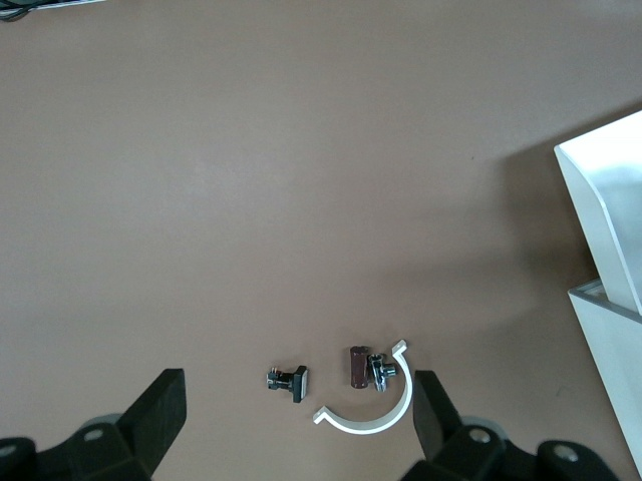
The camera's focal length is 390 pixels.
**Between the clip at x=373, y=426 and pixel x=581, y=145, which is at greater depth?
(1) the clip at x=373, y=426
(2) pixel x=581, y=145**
1

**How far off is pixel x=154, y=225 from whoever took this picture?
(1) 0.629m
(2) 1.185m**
1

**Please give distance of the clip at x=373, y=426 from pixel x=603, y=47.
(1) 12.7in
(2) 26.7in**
2

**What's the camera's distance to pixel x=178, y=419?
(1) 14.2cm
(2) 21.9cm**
1

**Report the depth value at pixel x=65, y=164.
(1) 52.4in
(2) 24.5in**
2

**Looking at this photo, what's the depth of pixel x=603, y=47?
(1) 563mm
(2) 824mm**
1

